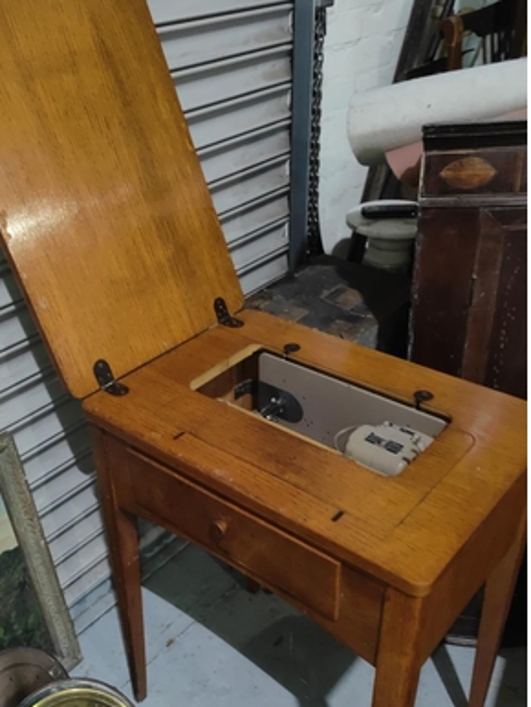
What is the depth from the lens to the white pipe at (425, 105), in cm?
142.4
